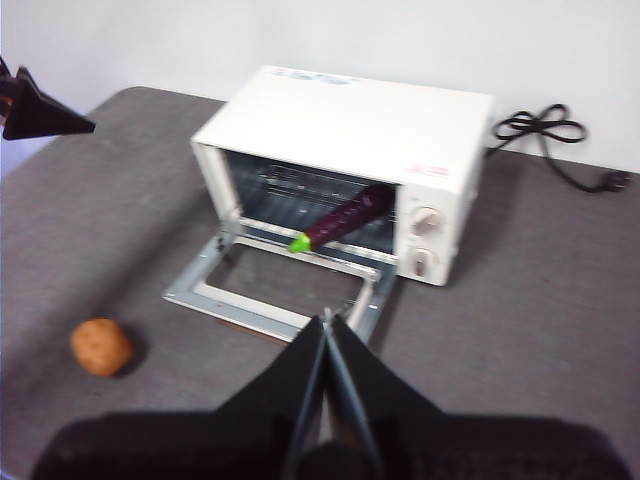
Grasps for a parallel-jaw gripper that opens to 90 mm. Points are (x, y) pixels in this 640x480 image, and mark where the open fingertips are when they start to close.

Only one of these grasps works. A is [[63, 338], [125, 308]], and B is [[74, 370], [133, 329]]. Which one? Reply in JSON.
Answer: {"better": "B", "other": "misses"}

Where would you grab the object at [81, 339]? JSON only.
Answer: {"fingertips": [[77, 373], [133, 328]]}

